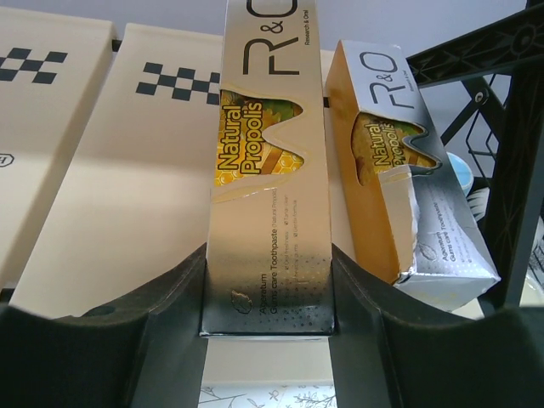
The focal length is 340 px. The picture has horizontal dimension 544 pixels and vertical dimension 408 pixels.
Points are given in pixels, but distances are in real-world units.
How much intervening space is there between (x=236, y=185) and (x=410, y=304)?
0.077 meters

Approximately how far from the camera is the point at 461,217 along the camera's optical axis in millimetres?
161

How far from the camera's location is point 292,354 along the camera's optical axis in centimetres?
34.5

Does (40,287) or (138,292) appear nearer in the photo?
(138,292)

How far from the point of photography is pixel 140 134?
210mm

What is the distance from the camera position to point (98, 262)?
0.157m

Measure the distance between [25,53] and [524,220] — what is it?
0.333 meters

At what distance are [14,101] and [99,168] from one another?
8.0cm

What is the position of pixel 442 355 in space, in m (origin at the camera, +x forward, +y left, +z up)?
(0.047, -0.024, -0.021)

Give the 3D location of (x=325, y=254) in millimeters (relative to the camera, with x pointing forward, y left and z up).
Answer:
(123, -19, -17)

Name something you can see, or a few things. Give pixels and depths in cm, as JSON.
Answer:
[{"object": "silver-and-gold toothpaste carton", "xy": [268, 170], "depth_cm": 13.4}]

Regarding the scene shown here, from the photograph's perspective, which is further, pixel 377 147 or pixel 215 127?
pixel 215 127

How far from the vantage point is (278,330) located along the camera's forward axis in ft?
0.367

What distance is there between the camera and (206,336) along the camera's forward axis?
0.112 meters

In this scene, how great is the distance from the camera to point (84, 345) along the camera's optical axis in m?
0.046

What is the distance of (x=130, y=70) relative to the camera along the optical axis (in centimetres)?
24.2

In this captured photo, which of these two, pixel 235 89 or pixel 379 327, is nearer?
pixel 379 327

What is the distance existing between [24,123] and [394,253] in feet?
0.726
